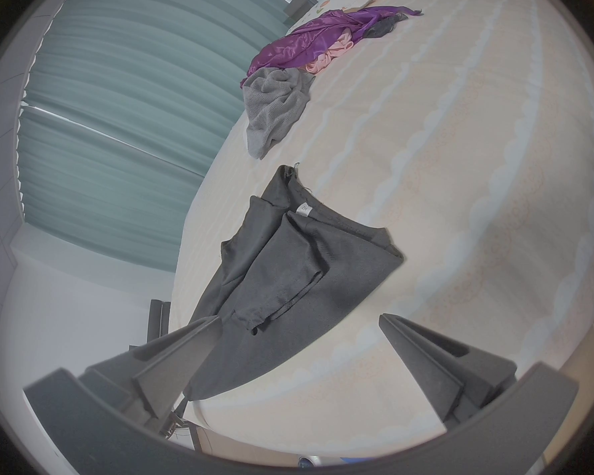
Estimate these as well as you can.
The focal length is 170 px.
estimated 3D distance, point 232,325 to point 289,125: 0.377 meters.
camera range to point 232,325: 0.250 meters.
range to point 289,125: 0.304 meters.
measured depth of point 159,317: 1.717 meters.
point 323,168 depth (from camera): 0.206 meters.
